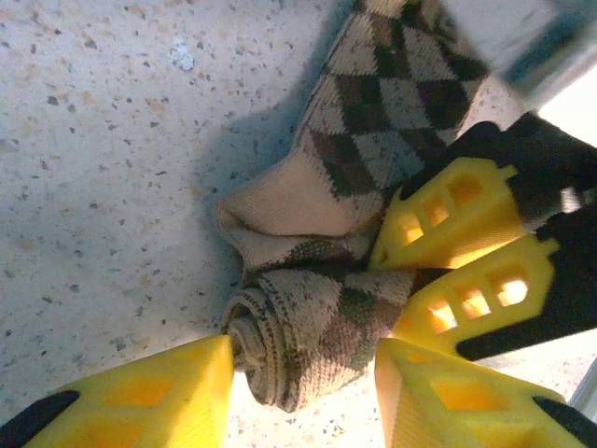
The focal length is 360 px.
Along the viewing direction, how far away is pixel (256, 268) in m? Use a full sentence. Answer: The range from the camera to pixel (256, 268) is 0.111m.
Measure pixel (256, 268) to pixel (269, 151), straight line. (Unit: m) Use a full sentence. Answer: The distance separating pixel (256, 268) and pixel (269, 151) is roughly 0.046m.
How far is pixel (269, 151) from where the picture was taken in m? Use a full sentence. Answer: Seen from the camera, pixel (269, 151) lies at a depth of 0.133m.
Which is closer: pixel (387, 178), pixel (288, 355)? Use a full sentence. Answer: Between pixel (387, 178) and pixel (288, 355), the one that comes first in depth is pixel (288, 355).
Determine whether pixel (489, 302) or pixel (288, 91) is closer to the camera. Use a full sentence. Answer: Between pixel (489, 302) and pixel (288, 91), the one closer to the camera is pixel (489, 302).
